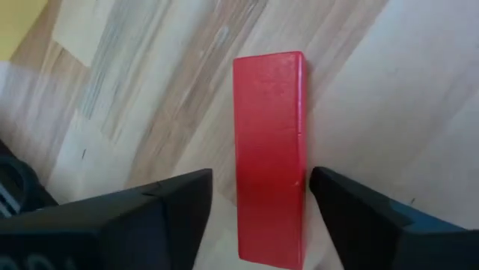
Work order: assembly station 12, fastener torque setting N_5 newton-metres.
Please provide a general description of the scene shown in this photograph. A red block lies on a light surface with a wood-grain pattern, between two black gripper fingers. Part of something yellow is visible in the upper left corner, and something dark appears at the left edge.
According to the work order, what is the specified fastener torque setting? The specified fastener torque setting is N_5 newton-metres.
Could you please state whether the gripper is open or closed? The gripper is open.
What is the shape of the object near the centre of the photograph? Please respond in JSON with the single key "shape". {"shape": "rectangular block"}
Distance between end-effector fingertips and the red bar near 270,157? around 2.0 cm
